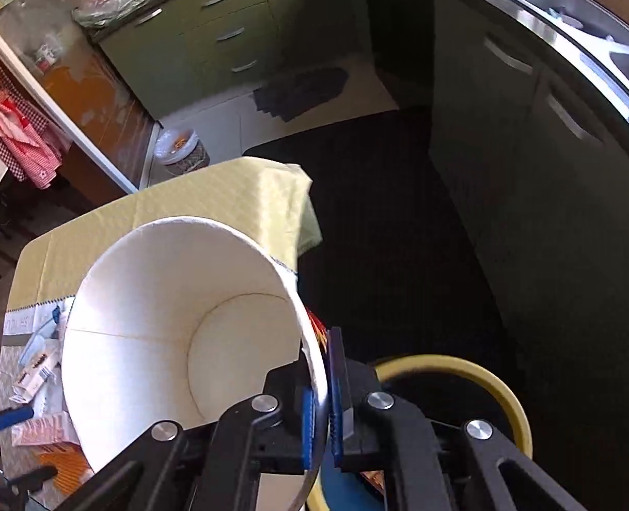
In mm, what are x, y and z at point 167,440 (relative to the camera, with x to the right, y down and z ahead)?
(-36, 45, 62)

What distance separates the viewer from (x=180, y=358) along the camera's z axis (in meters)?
0.165

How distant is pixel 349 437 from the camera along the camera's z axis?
69 millimetres

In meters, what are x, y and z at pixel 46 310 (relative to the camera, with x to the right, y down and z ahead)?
(-0.431, 0.085, 0.369)

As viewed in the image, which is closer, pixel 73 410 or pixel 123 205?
pixel 73 410

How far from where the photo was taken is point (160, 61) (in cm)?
131.4

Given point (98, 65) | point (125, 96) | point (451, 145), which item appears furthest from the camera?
point (125, 96)

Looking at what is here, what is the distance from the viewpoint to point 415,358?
0.945 feet

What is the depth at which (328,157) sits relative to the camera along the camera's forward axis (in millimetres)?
1280

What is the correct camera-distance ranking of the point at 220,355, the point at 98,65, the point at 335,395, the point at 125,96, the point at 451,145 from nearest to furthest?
the point at 335,395 → the point at 220,355 → the point at 451,145 → the point at 98,65 → the point at 125,96

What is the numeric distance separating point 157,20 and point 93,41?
1.194 ft

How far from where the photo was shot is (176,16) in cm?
110.9

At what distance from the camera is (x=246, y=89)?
1.643 meters

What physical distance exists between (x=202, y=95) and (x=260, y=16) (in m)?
0.587

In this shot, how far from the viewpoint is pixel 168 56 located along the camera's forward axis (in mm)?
1297

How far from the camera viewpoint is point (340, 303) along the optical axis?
97.8cm

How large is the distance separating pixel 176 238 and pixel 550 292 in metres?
0.661

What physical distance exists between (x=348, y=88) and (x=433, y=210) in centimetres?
88.4

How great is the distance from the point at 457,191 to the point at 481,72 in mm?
459

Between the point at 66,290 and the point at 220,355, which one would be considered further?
the point at 66,290

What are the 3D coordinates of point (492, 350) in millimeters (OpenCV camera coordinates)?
(521, 276, 798)

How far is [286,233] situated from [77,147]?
1308 mm

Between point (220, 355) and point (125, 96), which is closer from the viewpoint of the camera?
point (220, 355)
